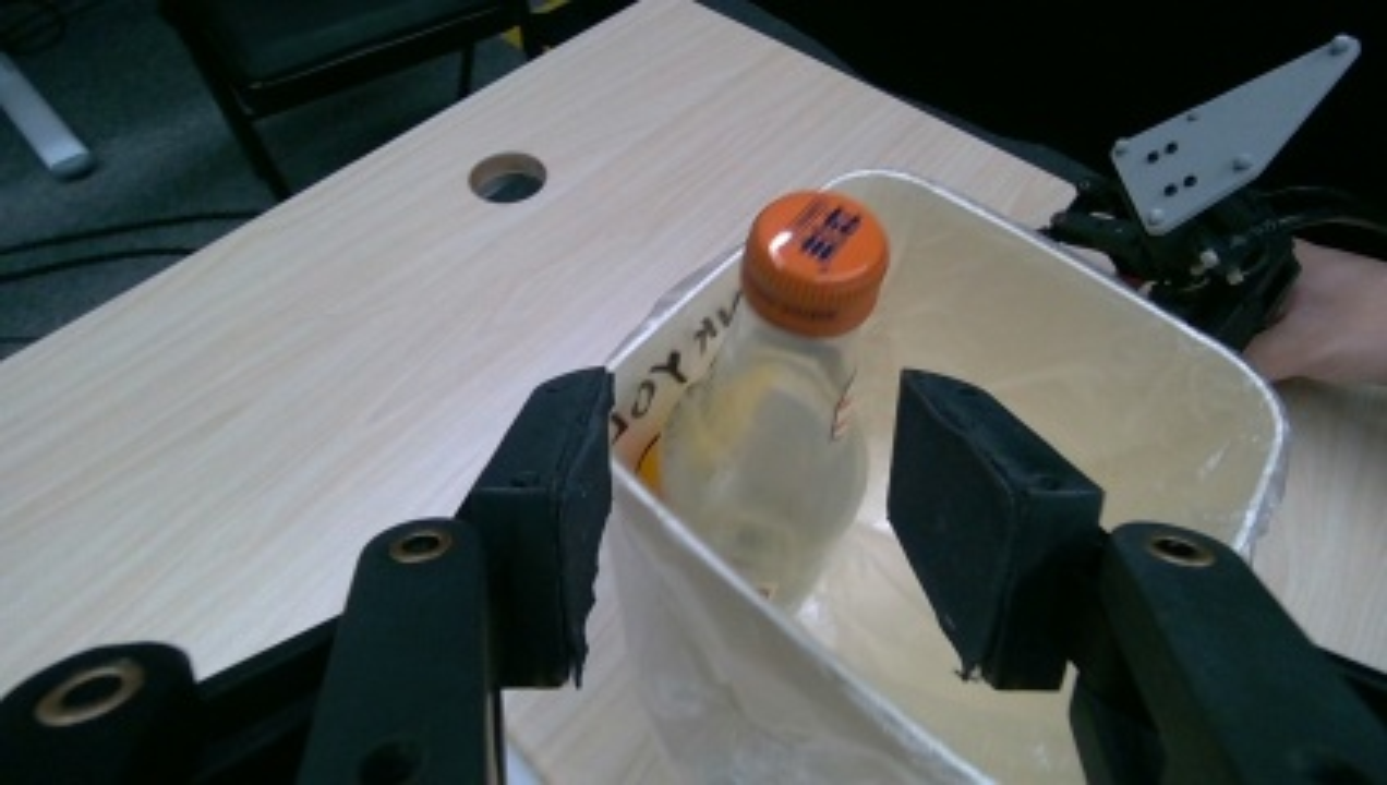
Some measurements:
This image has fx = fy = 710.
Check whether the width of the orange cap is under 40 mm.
Yes.
